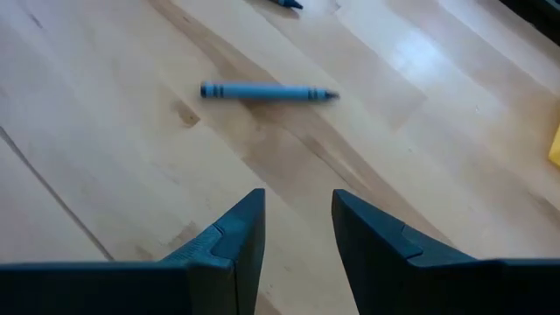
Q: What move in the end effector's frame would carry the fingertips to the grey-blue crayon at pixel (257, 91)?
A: 0.026 m left, 0.029 m up, 0.098 m forward
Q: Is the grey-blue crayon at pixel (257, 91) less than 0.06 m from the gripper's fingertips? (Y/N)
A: N
